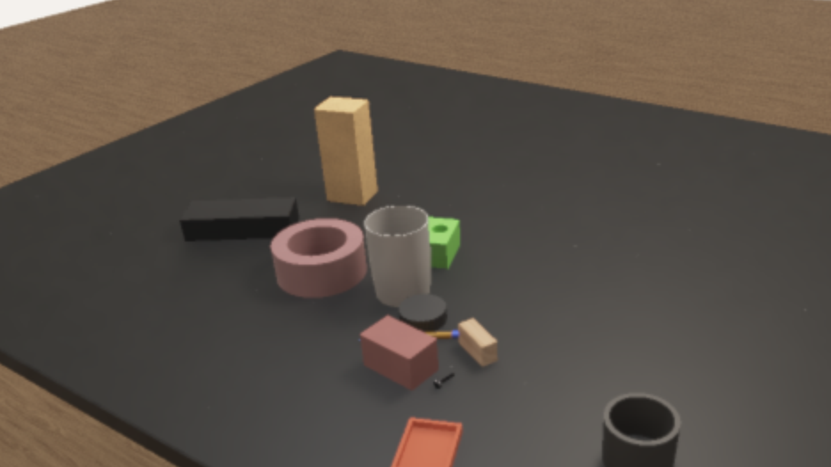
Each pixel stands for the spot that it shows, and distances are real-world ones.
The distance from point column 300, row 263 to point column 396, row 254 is 129 millimeters.
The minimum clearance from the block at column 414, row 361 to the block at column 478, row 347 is 41 millimeters.
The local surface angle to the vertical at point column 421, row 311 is 89°.
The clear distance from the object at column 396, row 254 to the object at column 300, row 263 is 26 millimeters.
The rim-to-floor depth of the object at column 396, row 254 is 99 millimeters.
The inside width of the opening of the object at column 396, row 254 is 73 millimeters.
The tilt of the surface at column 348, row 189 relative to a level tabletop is 90°.
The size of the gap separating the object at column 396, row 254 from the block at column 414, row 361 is 72 millimeters.
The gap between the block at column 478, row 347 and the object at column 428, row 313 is 36 millimeters.
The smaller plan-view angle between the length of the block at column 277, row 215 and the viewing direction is 85°.
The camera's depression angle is 29°.
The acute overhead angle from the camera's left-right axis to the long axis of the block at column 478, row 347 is 63°.
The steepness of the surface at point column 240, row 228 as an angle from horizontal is 90°.
